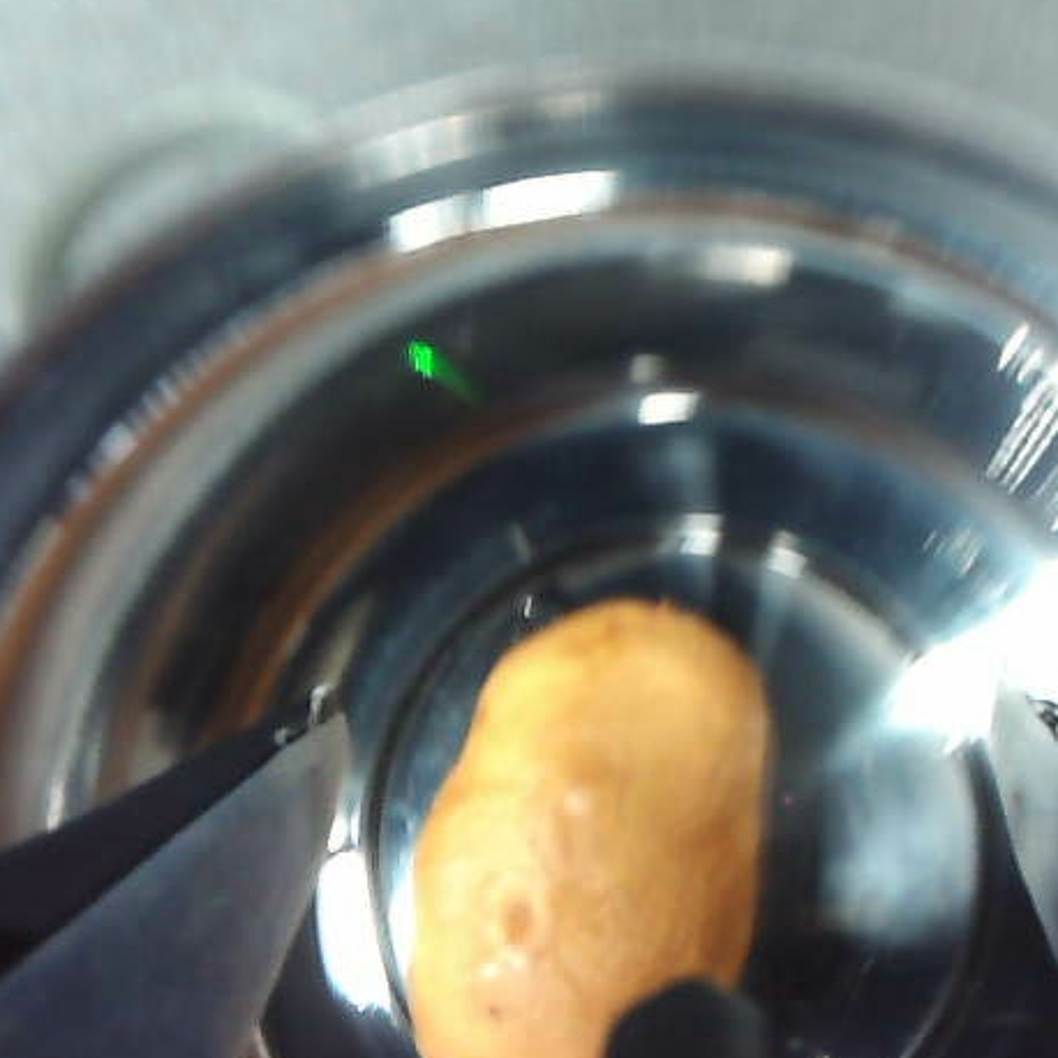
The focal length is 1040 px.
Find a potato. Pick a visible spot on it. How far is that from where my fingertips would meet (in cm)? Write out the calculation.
Where the fingertips would meet: pixel (673, 717), depth ≈ 13.4 cm
Potato: pixel (592, 832), depth ≈ 16.0 cm
Forward = object depth - fingertip depth = 16.0 - 13.4 = 2.6 cm
Right of the fingertips ≈ -1.2 cm
Down from the fingertips ≈ 2.3 cm
Straight-line distance = sqrt(forward^2 + right^2 + down^2) = sqrt(2.6^2 + (-1.2)^2 + 2.3^2) = 3.7 cm
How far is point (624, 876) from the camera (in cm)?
15.7
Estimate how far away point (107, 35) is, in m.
0.354
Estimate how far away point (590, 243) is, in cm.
18.0
